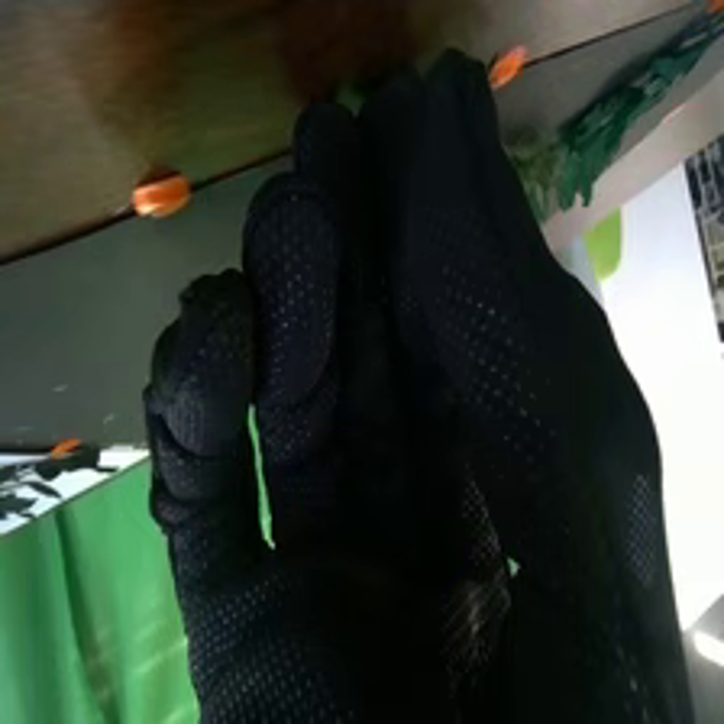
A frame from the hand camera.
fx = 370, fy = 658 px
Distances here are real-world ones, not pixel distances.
Euclidean point column 311, row 518–point column 244, row 628: 0.8 inches.
point column 244, row 628 depth from viewpoint: 3.1 inches.
lens-to-point column 311, row 518 distance: 3.5 inches.
